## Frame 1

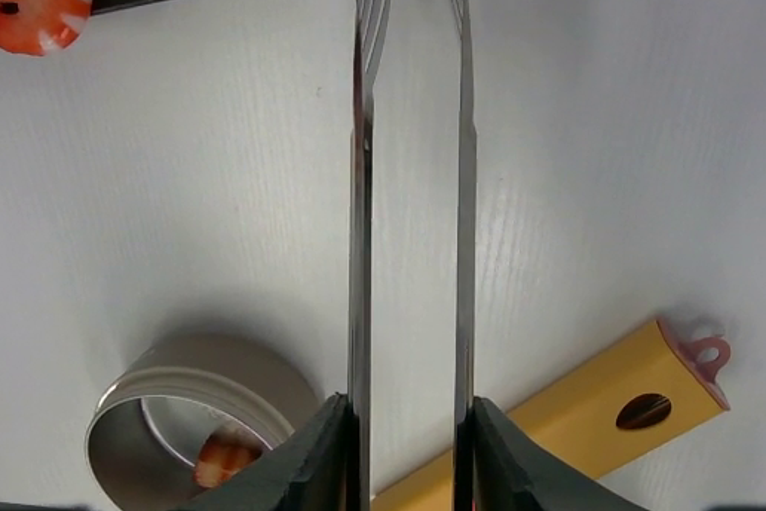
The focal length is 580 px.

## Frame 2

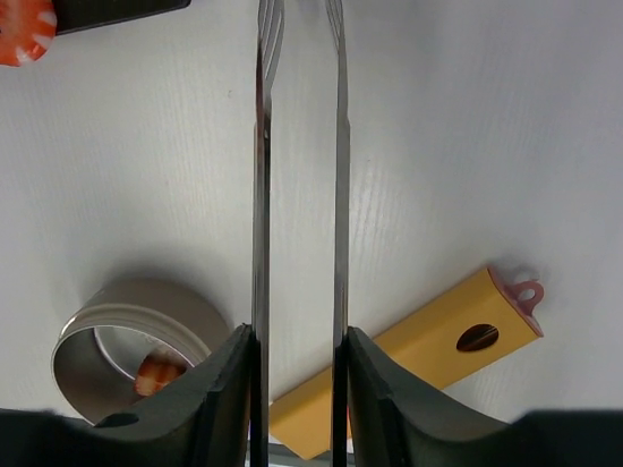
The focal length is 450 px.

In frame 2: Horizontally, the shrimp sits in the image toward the left.
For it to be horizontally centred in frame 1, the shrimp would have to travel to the right.
